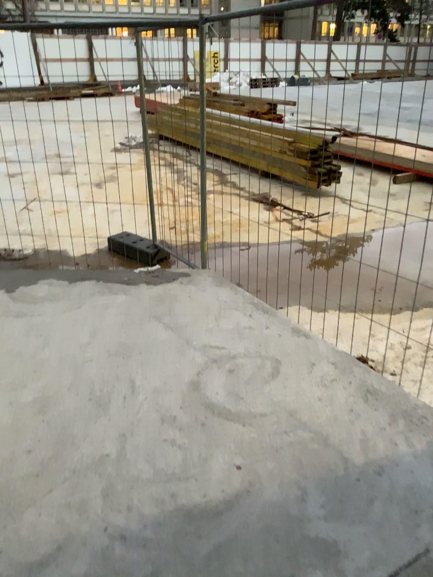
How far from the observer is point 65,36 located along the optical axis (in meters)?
3.13

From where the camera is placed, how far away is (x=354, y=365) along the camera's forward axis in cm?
243

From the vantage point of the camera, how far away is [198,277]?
3.64 m

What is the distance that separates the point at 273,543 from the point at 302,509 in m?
0.17

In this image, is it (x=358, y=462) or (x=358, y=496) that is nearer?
(x=358, y=496)

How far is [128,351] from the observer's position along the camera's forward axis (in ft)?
8.77

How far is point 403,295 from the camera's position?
3.56 m

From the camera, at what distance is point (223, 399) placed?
2.23 m

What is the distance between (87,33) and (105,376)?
225 centimetres

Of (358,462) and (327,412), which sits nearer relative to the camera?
(358,462)

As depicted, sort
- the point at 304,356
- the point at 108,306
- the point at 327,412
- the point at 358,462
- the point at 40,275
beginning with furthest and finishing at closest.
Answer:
the point at 40,275 > the point at 108,306 > the point at 304,356 > the point at 327,412 > the point at 358,462

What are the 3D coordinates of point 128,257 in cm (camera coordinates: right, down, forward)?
(-70, -20, 386)

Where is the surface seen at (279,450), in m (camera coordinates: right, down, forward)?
(0.25, 0.67, 1.90)

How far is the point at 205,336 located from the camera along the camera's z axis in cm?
281

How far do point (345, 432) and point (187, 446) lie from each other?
653mm

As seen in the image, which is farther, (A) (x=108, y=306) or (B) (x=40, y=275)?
(B) (x=40, y=275)

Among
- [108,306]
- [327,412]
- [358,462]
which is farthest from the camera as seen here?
[108,306]

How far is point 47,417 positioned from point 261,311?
146 centimetres

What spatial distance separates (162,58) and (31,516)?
2.98 m

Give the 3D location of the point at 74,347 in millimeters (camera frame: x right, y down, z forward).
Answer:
(-809, 372, 2742)

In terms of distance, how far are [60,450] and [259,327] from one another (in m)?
1.36

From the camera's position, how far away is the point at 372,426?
201cm

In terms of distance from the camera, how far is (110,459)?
1.90 m
